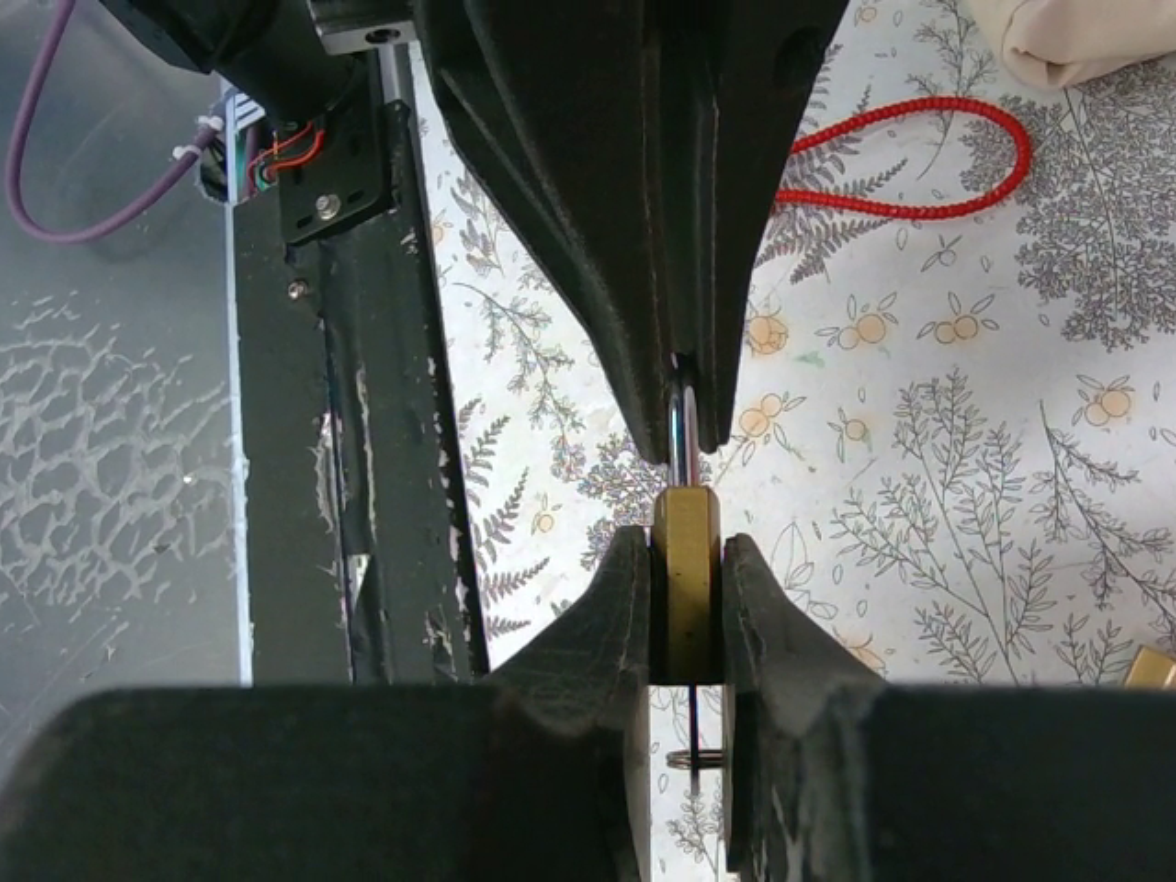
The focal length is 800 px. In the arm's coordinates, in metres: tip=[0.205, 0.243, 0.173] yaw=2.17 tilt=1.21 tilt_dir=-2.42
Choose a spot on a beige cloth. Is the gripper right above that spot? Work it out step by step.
Beige cloth: pixel (1066, 41)
Where the gripper would land: (842, 626)
Error right in the image: about 0.101 m
Error up in the image: about 0.196 m
Image right, in the arm's axes = (cos(yaw), sin(yaw)) = (cos(2.17), sin(2.17)) = (-0.564, 0.826)
Image up, in the arm's axes = (-sin(yaw), cos(yaw)) = (-0.826, -0.564)
Move = error right * image right + error up * image up = 0.101 * (-0.564, 0.826) + 0.196 * (-0.826, -0.564) = (-0.219, -0.027) m
Target = tip + move = (0.205, 0.243) + (-0.219, -0.027) = (-0.014, 0.216) m
Distance to move = sqrt((-0.219)^2 + (-0.027)^2) = 0.221 m
Lined up (within 0.02 m)? 0.221 >= 0.02, so no
